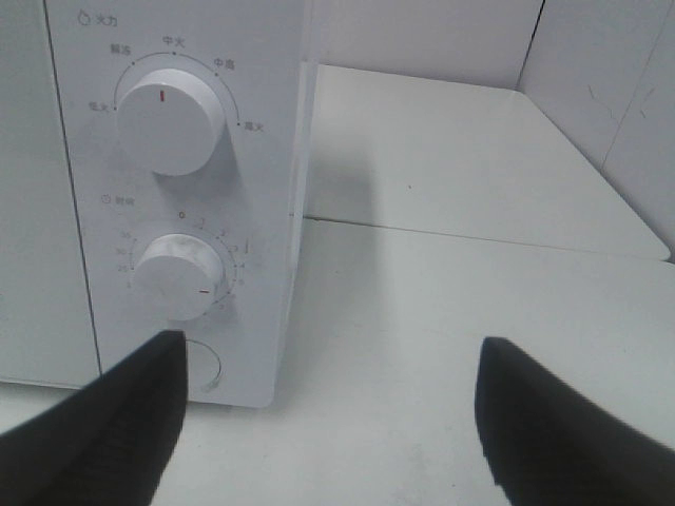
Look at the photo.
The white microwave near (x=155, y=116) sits 12.3cm from the gripper's fingertips.
